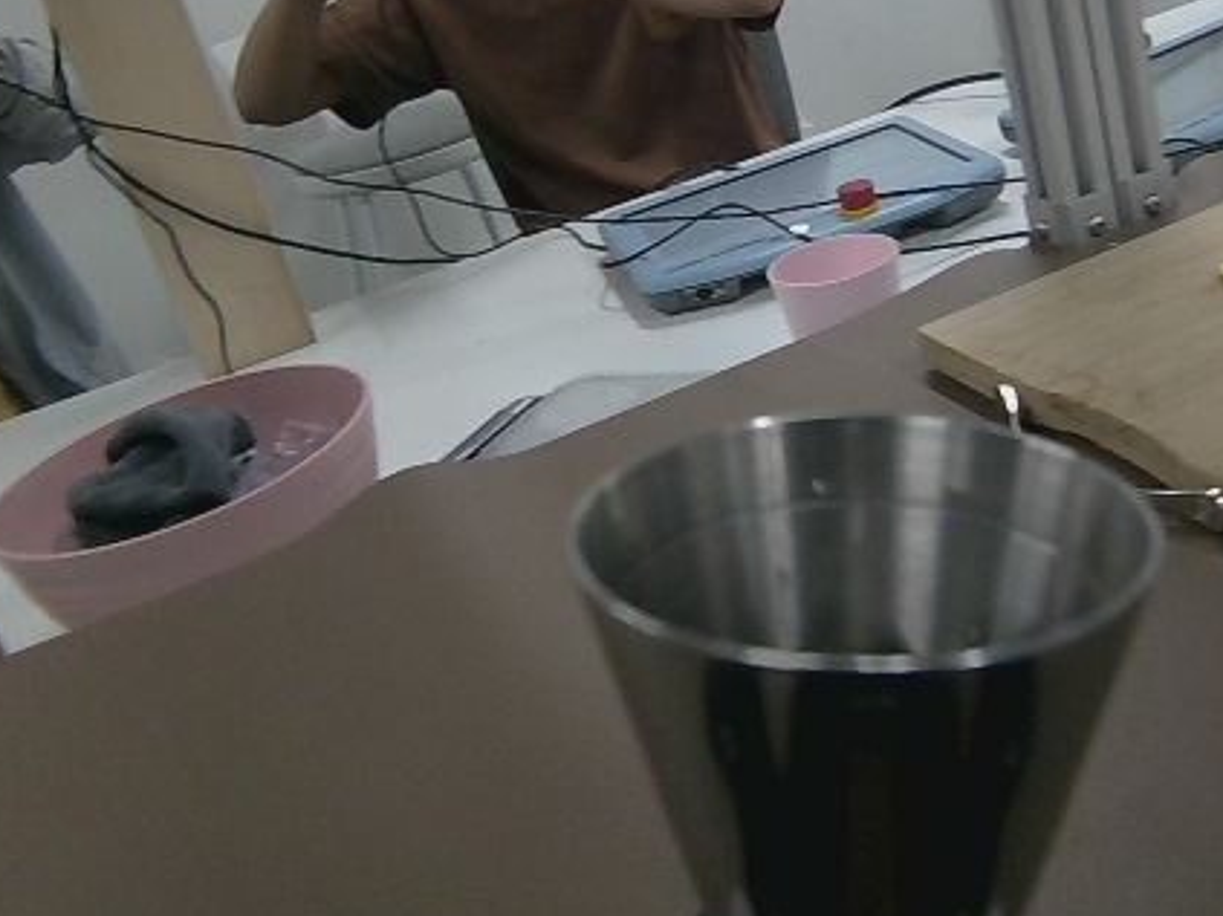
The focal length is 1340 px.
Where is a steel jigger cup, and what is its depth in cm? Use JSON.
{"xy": [912, 680], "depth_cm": 15.6}
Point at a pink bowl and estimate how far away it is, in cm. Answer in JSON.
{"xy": [310, 411], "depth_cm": 76.2}
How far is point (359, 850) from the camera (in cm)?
36.5
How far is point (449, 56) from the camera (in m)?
1.577
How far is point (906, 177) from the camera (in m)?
1.055
